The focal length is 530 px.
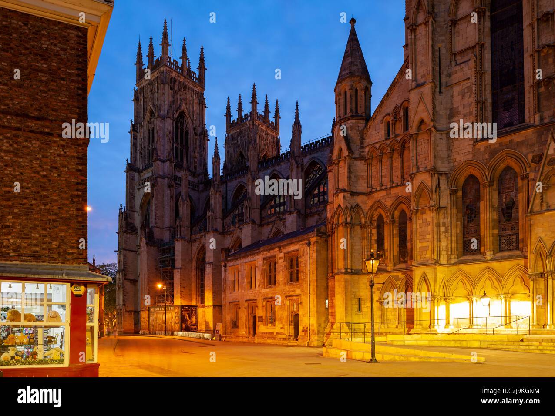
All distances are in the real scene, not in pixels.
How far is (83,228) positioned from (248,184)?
4802cm

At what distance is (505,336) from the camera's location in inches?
869

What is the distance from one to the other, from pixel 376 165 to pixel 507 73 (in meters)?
8.47

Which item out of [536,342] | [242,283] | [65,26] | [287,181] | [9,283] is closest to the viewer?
[9,283]

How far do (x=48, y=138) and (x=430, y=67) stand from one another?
20.9 metres

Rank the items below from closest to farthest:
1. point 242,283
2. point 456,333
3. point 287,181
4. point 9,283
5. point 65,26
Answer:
point 9,283
point 65,26
point 456,333
point 242,283
point 287,181

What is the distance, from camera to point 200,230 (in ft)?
219

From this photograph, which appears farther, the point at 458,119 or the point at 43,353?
the point at 458,119

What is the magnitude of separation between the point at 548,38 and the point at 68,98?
69.4 feet

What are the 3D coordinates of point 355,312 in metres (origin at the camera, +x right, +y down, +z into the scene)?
(4.44, 5.94, 30.26)

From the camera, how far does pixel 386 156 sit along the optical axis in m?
30.7

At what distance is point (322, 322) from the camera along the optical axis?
33.9 meters

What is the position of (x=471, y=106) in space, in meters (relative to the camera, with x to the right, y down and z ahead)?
(9.83, -5.13, 27.06)

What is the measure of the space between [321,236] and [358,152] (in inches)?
240

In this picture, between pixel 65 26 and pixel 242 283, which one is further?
pixel 242 283

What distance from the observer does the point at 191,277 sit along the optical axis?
65709 mm

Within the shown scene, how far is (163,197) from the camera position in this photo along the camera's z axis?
239ft

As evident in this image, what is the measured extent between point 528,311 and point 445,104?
1117cm

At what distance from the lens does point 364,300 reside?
30615mm

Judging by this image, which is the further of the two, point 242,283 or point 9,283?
point 242,283

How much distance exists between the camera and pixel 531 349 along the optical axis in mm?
20324

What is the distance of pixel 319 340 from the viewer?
33.2 metres

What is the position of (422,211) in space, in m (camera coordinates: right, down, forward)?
(7.45, 0.19, 27.50)
